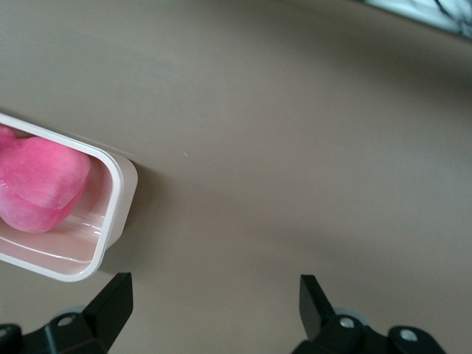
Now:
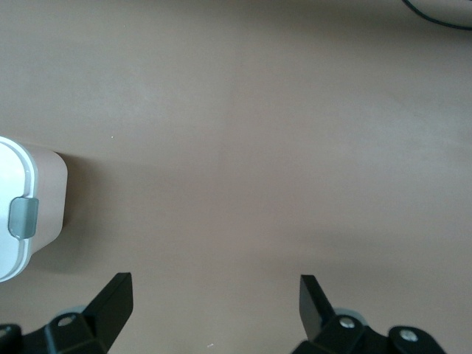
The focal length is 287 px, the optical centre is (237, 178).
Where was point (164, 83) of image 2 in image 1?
[245, 110]
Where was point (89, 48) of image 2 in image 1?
[178, 64]
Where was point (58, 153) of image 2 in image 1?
[132, 162]
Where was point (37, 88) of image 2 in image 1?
[122, 95]
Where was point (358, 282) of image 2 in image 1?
hidden
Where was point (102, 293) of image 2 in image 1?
on the gripper
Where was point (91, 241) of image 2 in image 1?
[146, 250]
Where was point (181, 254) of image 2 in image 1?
[232, 278]
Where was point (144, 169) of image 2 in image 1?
[211, 191]
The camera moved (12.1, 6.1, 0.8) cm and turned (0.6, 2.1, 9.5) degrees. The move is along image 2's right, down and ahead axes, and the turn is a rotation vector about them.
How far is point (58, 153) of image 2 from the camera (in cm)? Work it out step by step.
In image 1: (132, 162)
Lens distortion: small
Without the rotation = (132, 162) rotated by (-0.6, -2.1, -9.5) degrees = (119, 183)
Shift in x = 119 - 58 = 61 px
Pixels from centre = 119 - 237 = -118 px
Depth = (focal length * move right - pixels from centre * move ahead) / shift = (287 * 12.1 - (-118) * 0.8) / 61 = (3472.7 - (-94.4)) / 61 = 3567.1 / 61 = 58.5 cm
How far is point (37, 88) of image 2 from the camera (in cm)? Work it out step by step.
In image 1: (122, 95)
Lens distortion: small
Without the rotation = (122, 95) rotated by (-0.6, -2.1, -9.5) degrees = (98, 118)
Shift in x = 98 - 37 = 61 px
Pixels from centre = 98 - 237 = -139 px
Depth = (focal length * move right - pixels from centre * move ahead) / shift = (287 * 12.1 - (-139) * 0.8) / 61 = (3472.7 - (-111.2)) / 61 = 3583.9 / 61 = 58.8 cm
